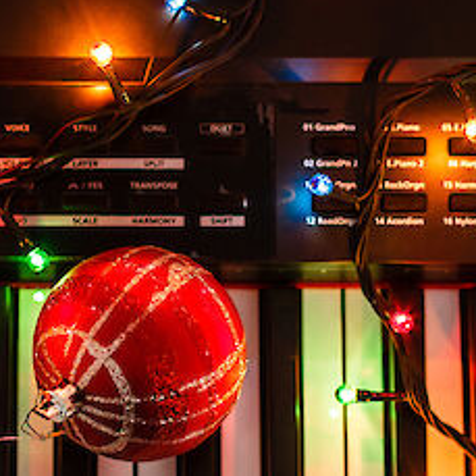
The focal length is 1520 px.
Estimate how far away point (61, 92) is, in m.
0.50
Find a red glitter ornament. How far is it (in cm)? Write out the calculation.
Pixel: (138, 354)
Opposite edges: (65, 429), (213, 277)
Apparent size = sqrt((213 - 65)^2 + (429 - 277)^2) = 212 px
True size ≈ 6.1 cm
Distance = focal length * true size / apparent size = 1520 * 6.1 / 212 = 43.7 cm
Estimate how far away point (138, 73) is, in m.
0.50
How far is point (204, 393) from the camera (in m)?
0.43
